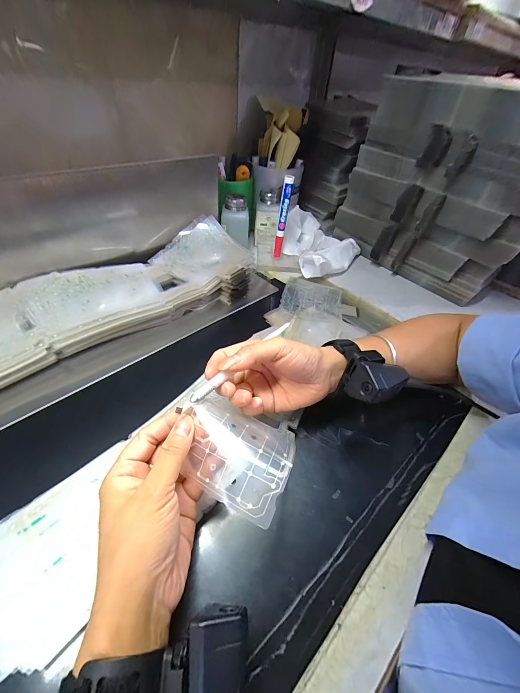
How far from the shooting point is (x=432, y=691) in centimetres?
16.2

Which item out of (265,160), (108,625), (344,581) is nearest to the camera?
(108,625)

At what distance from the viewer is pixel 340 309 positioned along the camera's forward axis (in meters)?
0.48

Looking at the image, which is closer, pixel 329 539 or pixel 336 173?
pixel 329 539

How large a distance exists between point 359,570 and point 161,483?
0.18 metres

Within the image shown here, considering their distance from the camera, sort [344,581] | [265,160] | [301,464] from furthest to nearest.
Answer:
[265,160] > [301,464] > [344,581]

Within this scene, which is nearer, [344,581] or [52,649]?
[52,649]

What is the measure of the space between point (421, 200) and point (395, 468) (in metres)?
0.41

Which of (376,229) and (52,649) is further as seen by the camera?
(376,229)

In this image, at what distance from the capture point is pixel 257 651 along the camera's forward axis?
0.19 meters

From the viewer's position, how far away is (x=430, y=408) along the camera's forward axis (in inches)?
13.79

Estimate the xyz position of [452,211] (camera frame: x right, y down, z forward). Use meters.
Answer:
(0.298, -0.209, 0.449)

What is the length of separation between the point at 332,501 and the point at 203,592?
4.91 inches

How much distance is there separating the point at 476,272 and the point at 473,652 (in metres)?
0.50

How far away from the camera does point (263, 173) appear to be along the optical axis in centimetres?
57.9

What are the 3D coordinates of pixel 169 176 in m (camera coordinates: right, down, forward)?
(-0.149, -0.279, 0.478)

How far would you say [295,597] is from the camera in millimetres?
216

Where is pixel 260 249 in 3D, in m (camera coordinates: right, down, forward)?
(0.000, -0.204, 0.607)

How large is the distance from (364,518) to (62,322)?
38.8 cm

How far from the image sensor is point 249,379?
290 mm

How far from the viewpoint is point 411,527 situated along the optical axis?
259mm

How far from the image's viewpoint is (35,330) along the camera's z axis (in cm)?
33.5

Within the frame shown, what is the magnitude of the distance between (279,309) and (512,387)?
296 mm
